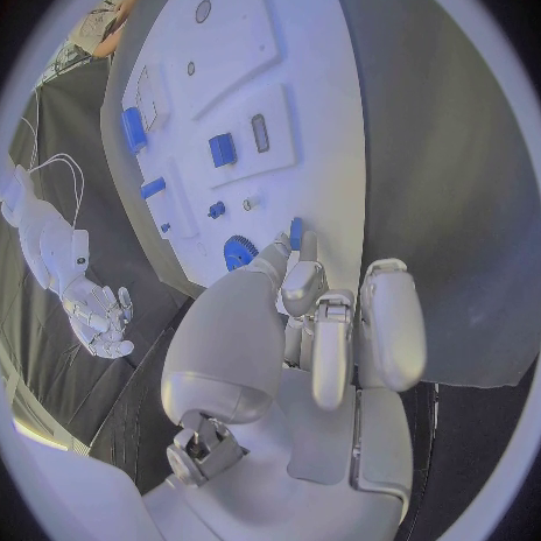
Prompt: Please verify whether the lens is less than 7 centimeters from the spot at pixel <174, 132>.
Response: No.

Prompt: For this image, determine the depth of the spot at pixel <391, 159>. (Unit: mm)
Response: 82 millimeters.

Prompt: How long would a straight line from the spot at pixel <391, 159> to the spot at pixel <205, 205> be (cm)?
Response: 21.1 centimeters.

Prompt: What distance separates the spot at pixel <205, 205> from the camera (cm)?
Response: 20.1 centimeters.

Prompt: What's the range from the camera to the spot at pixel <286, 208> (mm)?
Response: 145 millimeters.

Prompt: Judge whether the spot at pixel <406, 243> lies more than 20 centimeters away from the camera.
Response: No.

